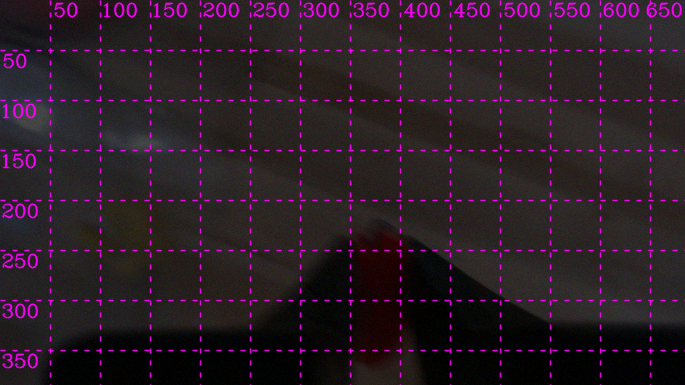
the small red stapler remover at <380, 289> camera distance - 0.093 meters
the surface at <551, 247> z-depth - 0.182 meters
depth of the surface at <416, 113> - 0.180 meters
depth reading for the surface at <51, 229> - 0.189 meters
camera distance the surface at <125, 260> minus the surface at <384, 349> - 0.093 meters
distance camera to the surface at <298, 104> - 0.182 meters
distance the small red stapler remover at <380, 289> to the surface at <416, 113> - 0.113 meters
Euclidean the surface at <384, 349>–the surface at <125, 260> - 0.161 meters
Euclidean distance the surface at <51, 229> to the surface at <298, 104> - 0.152 meters
